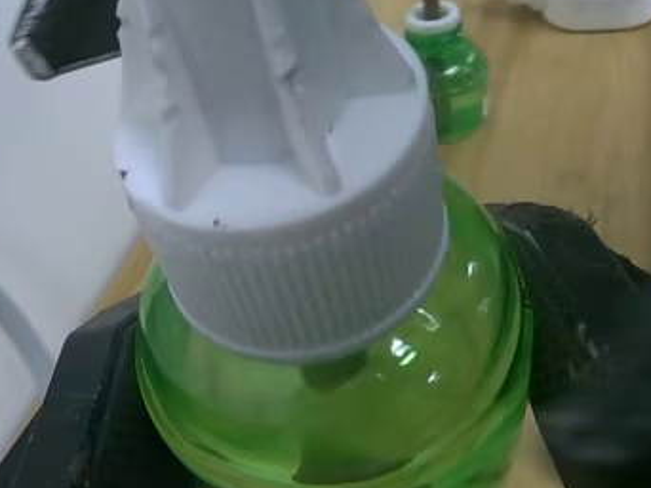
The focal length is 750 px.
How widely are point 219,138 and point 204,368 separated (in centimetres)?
2.4

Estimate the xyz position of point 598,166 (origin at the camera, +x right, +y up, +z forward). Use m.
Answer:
(0.109, 0.031, 0.306)

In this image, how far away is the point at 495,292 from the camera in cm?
7.9

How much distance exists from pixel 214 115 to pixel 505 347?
0.039m

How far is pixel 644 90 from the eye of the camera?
0.336 metres

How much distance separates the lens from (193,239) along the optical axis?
6.1 centimetres

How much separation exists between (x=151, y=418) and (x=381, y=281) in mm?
29

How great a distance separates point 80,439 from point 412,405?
0.102 ft

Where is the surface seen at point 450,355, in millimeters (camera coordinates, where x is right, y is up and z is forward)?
(12, -11, 75)

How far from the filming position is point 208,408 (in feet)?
0.238

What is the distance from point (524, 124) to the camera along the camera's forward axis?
1.049ft

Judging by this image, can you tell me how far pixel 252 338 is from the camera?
0.214 ft

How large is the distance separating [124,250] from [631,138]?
0.692ft

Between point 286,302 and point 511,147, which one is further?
point 511,147

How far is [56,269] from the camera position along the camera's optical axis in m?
0.260

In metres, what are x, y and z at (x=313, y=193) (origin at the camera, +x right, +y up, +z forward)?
(-0.001, 0.004, 0.059)

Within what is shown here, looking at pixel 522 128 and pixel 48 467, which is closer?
pixel 48 467

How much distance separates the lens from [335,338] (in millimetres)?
65

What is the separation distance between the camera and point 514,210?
0.300 feet

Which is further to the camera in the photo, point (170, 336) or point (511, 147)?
point (511, 147)
